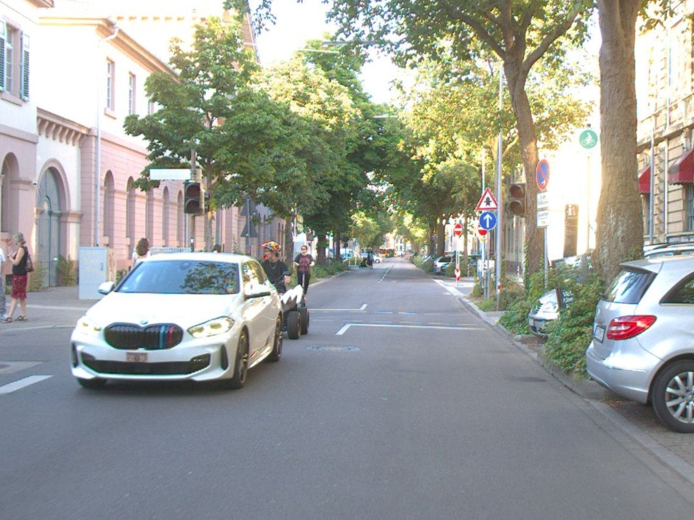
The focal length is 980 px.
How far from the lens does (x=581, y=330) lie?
12.1 metres

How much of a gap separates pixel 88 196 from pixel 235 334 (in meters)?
27.6

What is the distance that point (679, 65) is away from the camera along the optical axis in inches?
1184

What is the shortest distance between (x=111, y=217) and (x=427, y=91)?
528 inches

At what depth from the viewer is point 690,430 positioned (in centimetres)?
849

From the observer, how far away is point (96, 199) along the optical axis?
122 ft

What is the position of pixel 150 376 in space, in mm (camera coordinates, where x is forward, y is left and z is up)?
(10535, 2062, -1163)

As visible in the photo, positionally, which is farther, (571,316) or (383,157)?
(383,157)

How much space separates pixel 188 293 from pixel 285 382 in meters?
1.53

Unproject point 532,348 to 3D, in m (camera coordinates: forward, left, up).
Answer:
(16.49, -3.15, -1.45)

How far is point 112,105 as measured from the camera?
3952cm

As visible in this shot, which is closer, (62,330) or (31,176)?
(62,330)

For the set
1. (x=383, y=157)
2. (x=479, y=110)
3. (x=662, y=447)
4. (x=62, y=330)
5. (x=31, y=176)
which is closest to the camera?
(x=662, y=447)

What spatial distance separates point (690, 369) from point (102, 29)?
32344 millimetres

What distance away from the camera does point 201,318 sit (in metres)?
10.7

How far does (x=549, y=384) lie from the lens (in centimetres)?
1178

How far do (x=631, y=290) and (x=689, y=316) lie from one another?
1.86ft

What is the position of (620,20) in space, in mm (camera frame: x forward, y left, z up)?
(12362, -3522, 2943)

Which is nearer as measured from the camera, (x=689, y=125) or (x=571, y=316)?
(x=571, y=316)

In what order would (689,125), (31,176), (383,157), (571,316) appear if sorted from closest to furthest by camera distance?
(571,316), (689,125), (31,176), (383,157)

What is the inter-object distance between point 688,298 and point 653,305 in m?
0.36

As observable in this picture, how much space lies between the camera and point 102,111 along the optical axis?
3755 centimetres

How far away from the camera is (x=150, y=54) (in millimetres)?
42415
